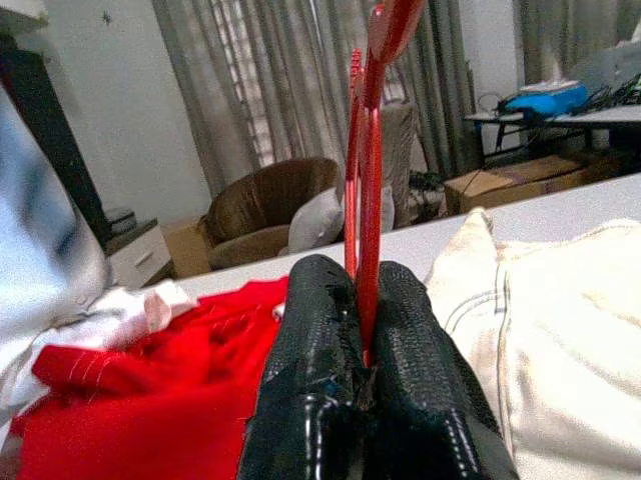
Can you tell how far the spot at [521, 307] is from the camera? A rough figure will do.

26 centimetres.

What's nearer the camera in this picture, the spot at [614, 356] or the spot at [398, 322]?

The spot at [398, 322].

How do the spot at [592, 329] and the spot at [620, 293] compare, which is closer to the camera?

The spot at [592, 329].

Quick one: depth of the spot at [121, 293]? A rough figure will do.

26 centimetres.

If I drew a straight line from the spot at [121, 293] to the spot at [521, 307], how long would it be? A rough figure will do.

26 centimetres.

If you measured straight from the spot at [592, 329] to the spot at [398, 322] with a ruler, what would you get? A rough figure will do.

21 centimetres.

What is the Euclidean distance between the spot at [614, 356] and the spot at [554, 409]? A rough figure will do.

4 centimetres.

